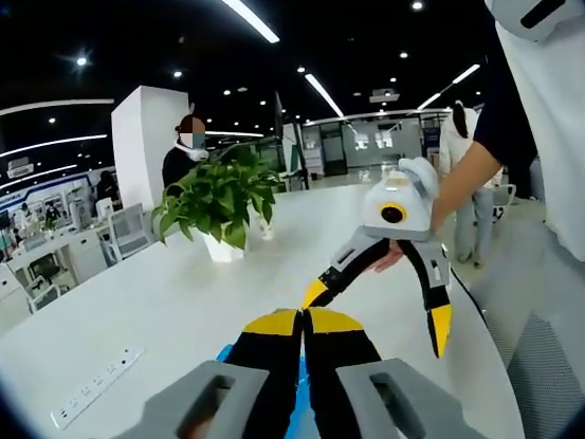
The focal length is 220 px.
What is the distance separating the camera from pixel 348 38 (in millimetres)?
2503

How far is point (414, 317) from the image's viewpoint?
0.30m

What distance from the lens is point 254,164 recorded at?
0.62 m

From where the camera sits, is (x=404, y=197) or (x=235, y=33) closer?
(x=404, y=197)

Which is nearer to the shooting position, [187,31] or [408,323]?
[408,323]

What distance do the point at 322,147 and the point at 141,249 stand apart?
471.0 cm

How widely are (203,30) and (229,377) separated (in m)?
3.10

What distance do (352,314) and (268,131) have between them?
17.354 feet

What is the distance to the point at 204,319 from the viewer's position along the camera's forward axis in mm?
393

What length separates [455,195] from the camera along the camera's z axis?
0.840 feet

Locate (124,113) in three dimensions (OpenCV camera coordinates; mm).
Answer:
(-2661, -1599, 2458)

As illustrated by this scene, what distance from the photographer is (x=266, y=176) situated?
62.2 centimetres

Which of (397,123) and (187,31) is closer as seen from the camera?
(187,31)

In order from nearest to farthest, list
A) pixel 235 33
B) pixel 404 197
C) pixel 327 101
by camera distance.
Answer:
pixel 404 197, pixel 235 33, pixel 327 101

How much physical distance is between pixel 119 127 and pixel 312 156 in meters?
4.36

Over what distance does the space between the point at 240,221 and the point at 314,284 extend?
14.66 inches

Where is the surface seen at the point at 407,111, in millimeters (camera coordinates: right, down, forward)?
(2975, -2767, 4729)

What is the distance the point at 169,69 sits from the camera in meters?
2.39

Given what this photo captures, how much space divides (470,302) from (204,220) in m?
0.61

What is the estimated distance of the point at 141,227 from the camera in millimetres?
2120

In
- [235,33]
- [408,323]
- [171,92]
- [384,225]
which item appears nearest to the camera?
[384,225]

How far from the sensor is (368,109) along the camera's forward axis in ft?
16.29

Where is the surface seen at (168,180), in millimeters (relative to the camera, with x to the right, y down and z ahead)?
(-812, -246, 1286)
